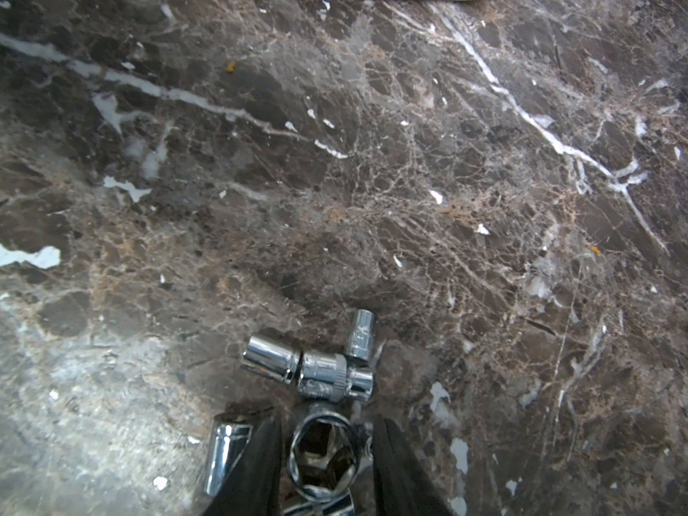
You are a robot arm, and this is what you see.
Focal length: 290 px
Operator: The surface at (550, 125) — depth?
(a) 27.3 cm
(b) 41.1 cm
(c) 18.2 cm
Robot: (c)
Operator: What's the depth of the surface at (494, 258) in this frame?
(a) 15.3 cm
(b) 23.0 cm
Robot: (a)
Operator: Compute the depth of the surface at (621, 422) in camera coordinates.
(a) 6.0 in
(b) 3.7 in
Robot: (a)
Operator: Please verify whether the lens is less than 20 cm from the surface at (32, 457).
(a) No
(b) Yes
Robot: (b)
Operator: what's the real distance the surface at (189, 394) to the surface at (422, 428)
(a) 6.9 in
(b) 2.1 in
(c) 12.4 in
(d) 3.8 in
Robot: (d)
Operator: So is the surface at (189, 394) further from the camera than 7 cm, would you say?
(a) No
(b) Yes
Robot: (b)
